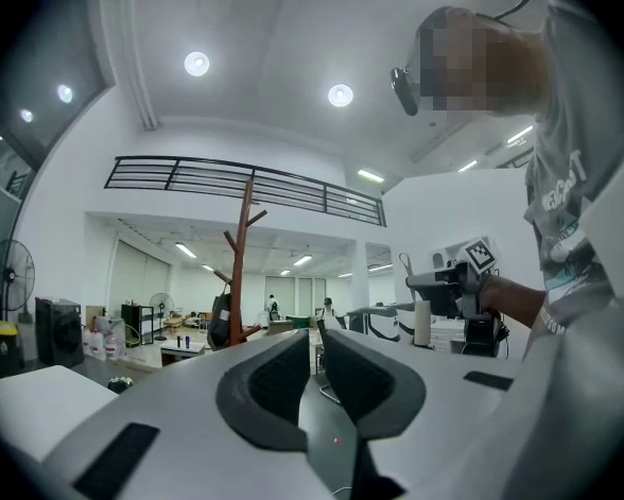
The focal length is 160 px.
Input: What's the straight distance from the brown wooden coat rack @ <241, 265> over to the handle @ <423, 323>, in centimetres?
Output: 53.7 cm
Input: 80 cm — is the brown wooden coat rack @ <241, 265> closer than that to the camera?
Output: Yes
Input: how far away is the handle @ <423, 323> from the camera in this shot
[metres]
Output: 0.261 m
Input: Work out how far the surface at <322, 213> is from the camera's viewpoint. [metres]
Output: 2.978 m
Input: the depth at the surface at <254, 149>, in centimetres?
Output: 308.5 cm
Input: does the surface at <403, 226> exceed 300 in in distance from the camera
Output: No
